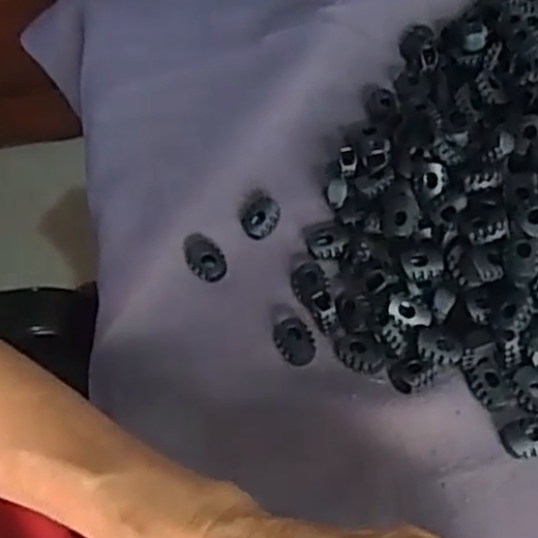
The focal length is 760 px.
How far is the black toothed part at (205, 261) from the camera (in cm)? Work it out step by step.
Edges: (186, 238), (222, 278)
True size ≈ 2.8 cm
Apparent size = √((222 − 186)² + (278 − 238)²) = 54 px
Distance from the camera = focal length × true size / apparent size = 760 × 2.8 / 54 = 39.4 cm
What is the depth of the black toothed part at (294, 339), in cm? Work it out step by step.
Edges: (283, 320), (308, 363)
True size ≈ 2.4 cm
Apparent size = √((308 − 283)² + (363 − 320)²) = 50 px
Distance from the camera = focal length × true size / apparent size = 760 × 2.4 / 50 = 36.5 cm
